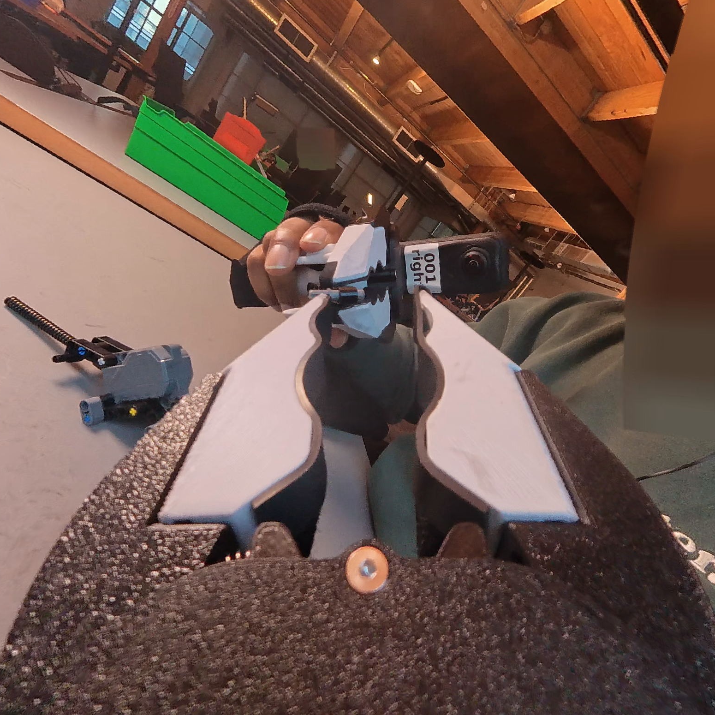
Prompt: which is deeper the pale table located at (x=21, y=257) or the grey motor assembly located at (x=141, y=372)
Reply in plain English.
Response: The pale table is further.

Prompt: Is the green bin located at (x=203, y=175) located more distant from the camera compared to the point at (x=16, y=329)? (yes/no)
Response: yes

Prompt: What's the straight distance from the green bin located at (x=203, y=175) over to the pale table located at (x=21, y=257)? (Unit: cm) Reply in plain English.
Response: Straight line: 44.6 centimeters.

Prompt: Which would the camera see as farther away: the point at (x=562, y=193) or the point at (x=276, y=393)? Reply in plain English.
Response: That's the point at (x=562, y=193).

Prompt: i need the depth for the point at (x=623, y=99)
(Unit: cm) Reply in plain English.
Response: Approximately 324.8 centimeters.

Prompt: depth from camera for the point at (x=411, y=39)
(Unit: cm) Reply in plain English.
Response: The camera is 343.8 centimeters from the point at (x=411, y=39).

